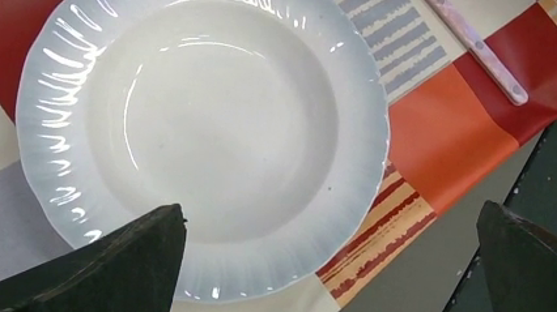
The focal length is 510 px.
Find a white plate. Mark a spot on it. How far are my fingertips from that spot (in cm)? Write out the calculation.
Where the fingertips would meet: at (328, 218), depth: about 14.9 cm
White plate: at (198, 78), depth: about 32.0 cm
Forward = object depth - fingertip depth = 32.0 - 14.9 = 17.1 cm
Right of the fingertips: about -8.1 cm
Down from the fingertips: about -6.5 cm
Total distance = sqrt(forward^2 + right^2 + down^2) = sqrt(17.1^2 + (-8.1)^2 + (-6.5)^2) = 20.0 cm
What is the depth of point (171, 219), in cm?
14.0
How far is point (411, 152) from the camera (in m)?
0.368
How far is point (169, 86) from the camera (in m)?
0.313
